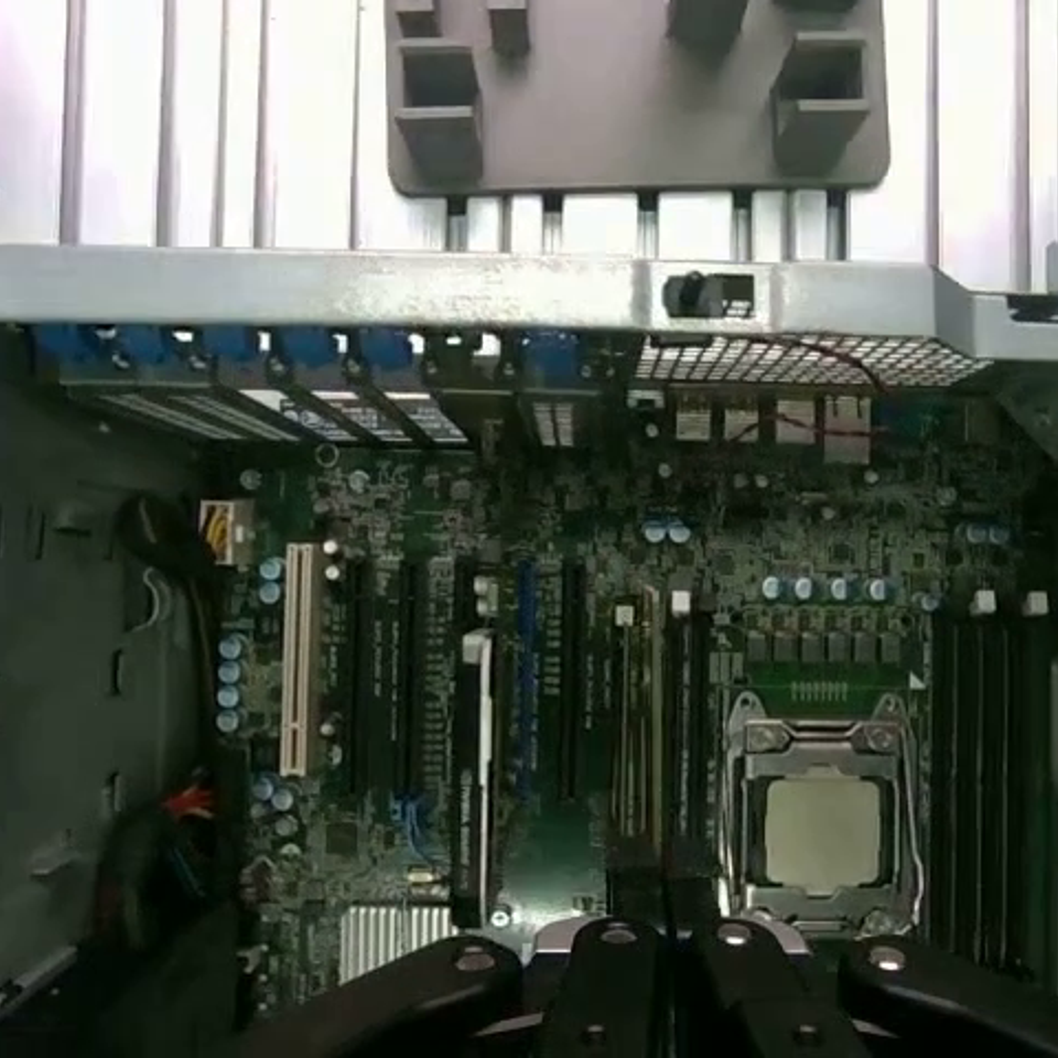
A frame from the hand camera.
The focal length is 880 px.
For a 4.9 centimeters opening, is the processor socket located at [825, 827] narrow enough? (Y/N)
N
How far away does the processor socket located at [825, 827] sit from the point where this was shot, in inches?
Around 12.9 inches.
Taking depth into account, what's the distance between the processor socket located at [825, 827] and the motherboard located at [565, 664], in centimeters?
Estimated: 11.6 centimeters.
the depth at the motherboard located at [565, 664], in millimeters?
Close to 326 millimeters.
